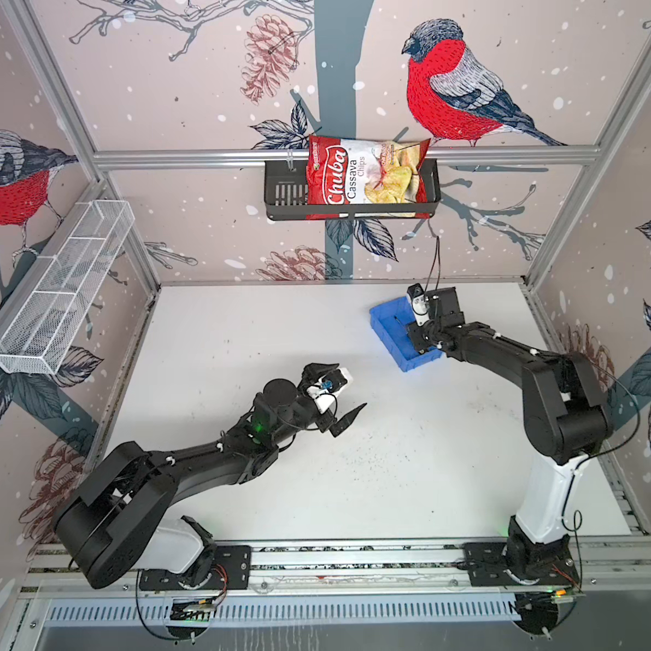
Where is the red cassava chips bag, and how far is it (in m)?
(339, 170), 0.892 m
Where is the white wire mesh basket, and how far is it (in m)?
(35, 343), 0.705 m
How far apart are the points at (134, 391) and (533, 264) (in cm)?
119.6
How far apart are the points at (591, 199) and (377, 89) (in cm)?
61.4
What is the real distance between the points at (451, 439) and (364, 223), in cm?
61.6
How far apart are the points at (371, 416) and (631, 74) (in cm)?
91.4
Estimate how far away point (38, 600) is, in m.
0.724
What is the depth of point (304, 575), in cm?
74.1
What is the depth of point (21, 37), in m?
0.741
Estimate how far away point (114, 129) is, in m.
0.917
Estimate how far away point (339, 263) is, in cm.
123.4
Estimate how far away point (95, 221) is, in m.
0.928
